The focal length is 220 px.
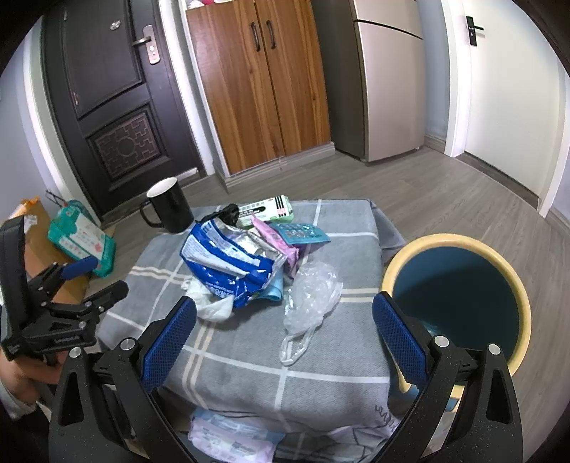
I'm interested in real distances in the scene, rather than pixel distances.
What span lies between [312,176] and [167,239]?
759 mm

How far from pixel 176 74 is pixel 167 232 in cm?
95.4

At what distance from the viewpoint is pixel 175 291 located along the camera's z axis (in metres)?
0.347

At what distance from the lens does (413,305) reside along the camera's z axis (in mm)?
383

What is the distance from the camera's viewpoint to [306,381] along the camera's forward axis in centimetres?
21.2

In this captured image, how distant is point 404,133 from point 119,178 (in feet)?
5.882

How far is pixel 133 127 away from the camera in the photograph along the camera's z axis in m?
1.006

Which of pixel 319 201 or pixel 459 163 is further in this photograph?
pixel 459 163

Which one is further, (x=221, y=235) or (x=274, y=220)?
(x=274, y=220)

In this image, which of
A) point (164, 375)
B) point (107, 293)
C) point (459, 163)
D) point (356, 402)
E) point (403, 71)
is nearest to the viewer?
point (164, 375)

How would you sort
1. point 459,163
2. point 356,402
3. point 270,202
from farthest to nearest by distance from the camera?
point 459,163 > point 270,202 > point 356,402

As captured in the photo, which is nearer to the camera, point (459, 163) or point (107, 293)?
point (107, 293)

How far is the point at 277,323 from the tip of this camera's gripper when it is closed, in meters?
0.172

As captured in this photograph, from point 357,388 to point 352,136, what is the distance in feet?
3.698

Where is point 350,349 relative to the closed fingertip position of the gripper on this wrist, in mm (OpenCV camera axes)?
(76, 101, 101)

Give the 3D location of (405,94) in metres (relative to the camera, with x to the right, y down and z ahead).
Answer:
(0.643, -0.753, 0.866)

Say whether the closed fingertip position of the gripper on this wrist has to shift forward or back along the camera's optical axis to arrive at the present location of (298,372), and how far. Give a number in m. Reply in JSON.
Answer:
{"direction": "forward", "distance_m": 0.094}

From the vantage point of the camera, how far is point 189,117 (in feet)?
3.329

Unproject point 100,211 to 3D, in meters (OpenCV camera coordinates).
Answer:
(-1.313, -0.169, 1.144)

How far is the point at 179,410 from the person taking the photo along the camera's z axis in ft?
0.792

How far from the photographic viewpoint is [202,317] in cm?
26.5

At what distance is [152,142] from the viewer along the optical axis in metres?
1.128

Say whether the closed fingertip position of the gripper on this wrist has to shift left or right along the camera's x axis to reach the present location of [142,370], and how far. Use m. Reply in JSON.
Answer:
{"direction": "left", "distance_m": 0.054}

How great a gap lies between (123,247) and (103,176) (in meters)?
0.617

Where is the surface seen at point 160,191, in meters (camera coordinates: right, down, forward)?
(-0.282, -0.099, 0.431)

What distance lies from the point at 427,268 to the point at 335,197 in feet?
1.944

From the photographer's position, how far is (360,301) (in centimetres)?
27.8
